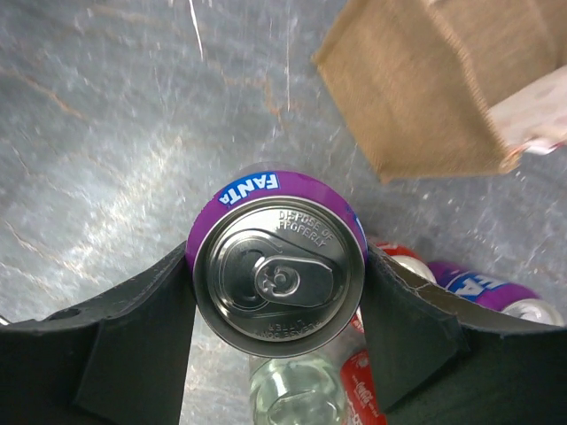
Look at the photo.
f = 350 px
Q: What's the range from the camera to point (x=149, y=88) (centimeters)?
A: 30.4 cm
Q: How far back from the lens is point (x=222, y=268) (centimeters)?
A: 11.3 cm
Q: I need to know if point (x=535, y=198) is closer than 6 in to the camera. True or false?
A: false
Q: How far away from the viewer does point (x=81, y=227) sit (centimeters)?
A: 30.5 cm
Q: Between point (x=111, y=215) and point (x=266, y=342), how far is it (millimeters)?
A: 243 mm
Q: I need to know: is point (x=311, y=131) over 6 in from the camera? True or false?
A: true
